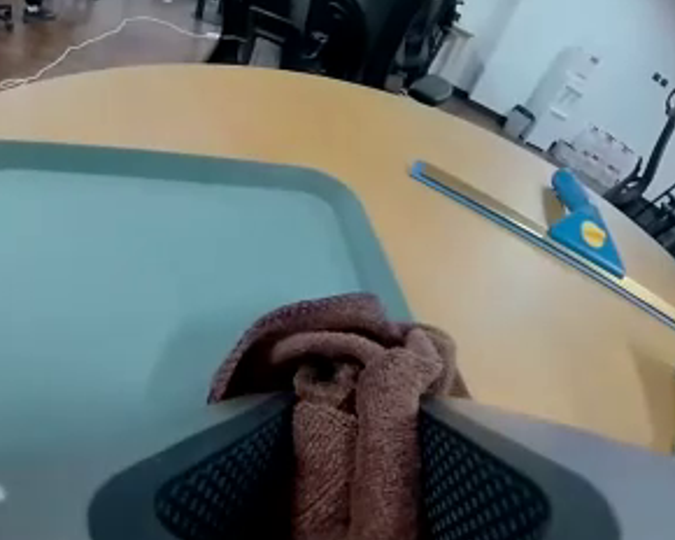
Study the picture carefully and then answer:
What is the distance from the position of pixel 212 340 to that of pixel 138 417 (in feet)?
0.13

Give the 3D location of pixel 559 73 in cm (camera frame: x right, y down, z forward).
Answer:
(220.5, -191.7, 277.4)

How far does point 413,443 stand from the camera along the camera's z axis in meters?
0.09

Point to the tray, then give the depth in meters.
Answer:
[89,273], 0.138 meters

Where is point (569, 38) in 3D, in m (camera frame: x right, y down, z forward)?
(2.293, -2.257, 2.618)

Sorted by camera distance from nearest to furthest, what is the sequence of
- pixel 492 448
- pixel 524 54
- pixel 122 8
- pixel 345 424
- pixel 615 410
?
1. pixel 492 448
2. pixel 345 424
3. pixel 615 410
4. pixel 122 8
5. pixel 524 54

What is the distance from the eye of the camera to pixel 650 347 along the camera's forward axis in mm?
234

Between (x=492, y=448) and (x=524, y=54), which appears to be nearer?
(x=492, y=448)

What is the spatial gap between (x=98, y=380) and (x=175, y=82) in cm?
26.4

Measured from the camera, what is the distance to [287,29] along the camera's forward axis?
564 mm

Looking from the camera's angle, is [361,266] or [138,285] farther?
[361,266]

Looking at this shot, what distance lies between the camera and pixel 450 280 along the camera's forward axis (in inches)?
8.36

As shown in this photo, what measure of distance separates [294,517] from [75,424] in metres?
0.08

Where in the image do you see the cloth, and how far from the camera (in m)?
(347, 480), 0.086 m

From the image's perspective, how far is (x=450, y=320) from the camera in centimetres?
19.0

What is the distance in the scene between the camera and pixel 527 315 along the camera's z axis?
0.701ft

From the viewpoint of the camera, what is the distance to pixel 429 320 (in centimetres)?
18.5

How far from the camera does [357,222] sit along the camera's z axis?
0.20m

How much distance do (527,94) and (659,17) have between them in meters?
1.74
